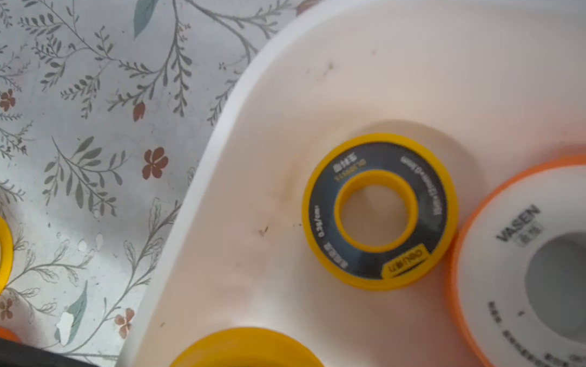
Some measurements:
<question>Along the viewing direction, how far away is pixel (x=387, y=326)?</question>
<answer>0.145 meters.</answer>
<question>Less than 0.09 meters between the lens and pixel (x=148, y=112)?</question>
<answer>No.</answer>
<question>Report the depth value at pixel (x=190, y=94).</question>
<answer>0.196 meters.</answer>
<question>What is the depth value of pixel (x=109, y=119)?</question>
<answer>0.205 meters.</answer>
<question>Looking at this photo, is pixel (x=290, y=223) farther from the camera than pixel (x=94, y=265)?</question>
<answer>No.</answer>
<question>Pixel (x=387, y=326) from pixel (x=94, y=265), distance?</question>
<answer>0.153 meters.</answer>
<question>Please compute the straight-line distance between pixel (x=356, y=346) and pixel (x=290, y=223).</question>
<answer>0.054 meters.</answer>
